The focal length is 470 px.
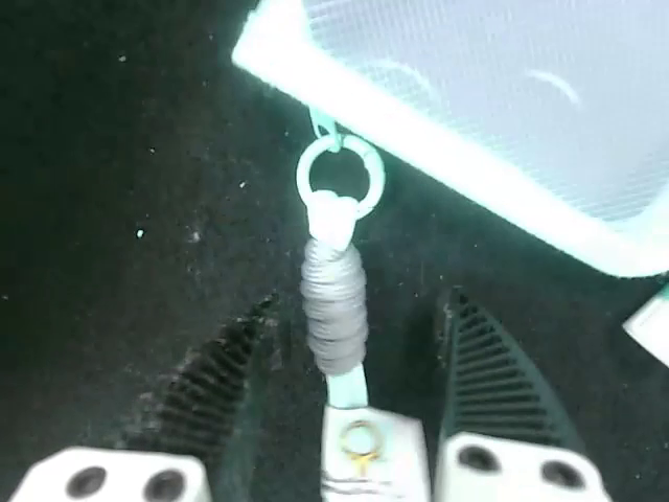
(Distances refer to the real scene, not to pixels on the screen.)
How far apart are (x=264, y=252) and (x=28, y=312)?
74 millimetres

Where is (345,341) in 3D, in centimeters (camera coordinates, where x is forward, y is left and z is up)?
(12.9, -0.5, -2.6)

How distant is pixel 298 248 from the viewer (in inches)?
5.42

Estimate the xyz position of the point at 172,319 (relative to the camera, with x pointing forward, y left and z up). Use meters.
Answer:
(0.144, 0.047, -0.023)

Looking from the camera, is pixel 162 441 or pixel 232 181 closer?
pixel 162 441

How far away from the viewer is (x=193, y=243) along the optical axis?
0.449 feet

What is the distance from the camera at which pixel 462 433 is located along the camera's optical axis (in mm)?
82

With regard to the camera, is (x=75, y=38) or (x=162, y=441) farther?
(x=75, y=38)

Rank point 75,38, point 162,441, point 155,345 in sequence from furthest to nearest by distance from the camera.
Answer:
point 155,345 > point 75,38 > point 162,441

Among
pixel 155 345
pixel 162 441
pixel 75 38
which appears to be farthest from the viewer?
pixel 155 345

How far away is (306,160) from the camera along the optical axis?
0.126m

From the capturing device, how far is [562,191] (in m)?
0.132

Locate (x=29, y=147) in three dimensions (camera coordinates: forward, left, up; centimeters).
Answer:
(12.9, 8.1, 2.6)

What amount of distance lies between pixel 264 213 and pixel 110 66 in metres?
0.054

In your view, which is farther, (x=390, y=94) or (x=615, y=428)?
(x=615, y=428)

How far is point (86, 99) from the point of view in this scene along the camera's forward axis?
125 millimetres

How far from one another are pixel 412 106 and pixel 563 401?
10.6cm

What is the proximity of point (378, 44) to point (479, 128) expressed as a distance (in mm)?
34

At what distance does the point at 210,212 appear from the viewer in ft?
0.440

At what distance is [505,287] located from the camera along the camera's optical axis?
5.58 inches

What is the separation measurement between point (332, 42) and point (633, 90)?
0.260 ft

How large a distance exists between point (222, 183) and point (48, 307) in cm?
6.6

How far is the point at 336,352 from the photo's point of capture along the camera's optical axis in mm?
130
